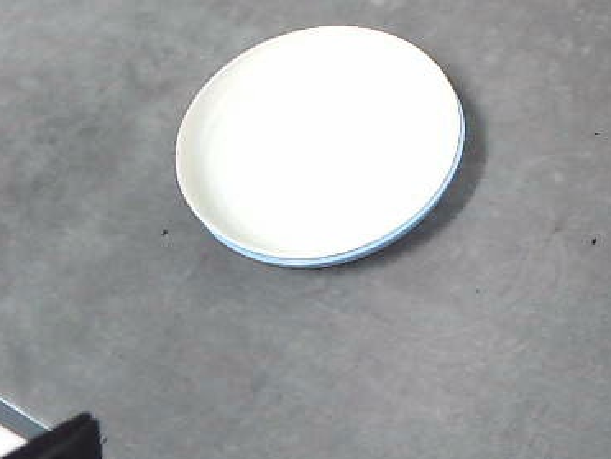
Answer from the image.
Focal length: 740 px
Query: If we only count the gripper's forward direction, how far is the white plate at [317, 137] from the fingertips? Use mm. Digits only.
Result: 433
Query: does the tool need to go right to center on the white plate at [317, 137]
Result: No.
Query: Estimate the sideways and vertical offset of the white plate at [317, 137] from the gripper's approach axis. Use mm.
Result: left by 39; down by 42
